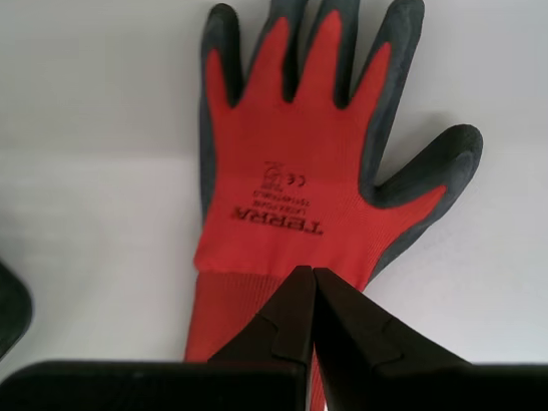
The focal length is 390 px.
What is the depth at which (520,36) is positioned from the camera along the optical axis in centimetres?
21.2

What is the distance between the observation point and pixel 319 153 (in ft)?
0.625

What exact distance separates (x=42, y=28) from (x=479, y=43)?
252mm

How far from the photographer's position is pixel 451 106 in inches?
8.42

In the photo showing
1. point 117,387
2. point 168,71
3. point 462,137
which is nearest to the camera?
point 117,387

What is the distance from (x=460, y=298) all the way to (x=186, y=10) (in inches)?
8.92

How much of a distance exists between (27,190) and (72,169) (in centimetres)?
3.0

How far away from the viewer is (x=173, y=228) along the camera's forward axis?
0.225 metres

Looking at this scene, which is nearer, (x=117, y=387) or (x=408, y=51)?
(x=117, y=387)

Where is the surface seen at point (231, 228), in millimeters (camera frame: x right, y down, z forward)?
(-21, 11, 191)

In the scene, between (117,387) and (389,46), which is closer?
(117,387)

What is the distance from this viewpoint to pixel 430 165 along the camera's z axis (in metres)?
0.184

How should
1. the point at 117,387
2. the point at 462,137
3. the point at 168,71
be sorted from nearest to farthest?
1. the point at 117,387
2. the point at 462,137
3. the point at 168,71

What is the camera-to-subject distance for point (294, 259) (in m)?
0.186

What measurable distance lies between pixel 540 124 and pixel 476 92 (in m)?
0.040

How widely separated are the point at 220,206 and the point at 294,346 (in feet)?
0.449

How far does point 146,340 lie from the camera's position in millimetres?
225

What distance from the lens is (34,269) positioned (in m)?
0.227

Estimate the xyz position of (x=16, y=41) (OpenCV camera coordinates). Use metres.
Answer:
(-0.152, -0.097, 0.230)

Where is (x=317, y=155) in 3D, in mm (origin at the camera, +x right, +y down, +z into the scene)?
(21, -24, 191)

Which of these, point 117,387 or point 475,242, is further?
point 475,242

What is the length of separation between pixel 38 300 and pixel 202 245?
0.114 m

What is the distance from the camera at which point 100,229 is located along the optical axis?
22.6 centimetres
